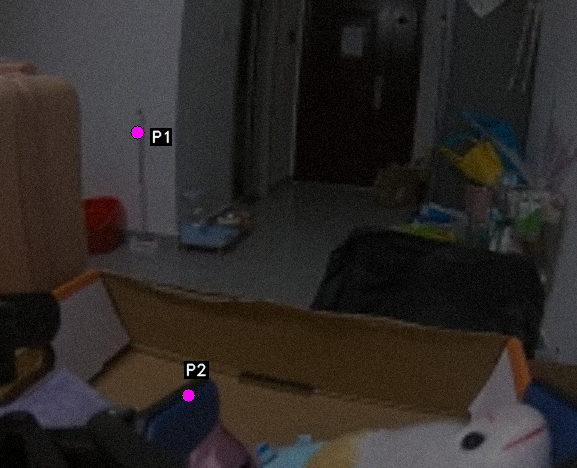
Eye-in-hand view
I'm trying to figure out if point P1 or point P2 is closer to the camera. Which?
point P2
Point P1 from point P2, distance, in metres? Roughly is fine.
2.8
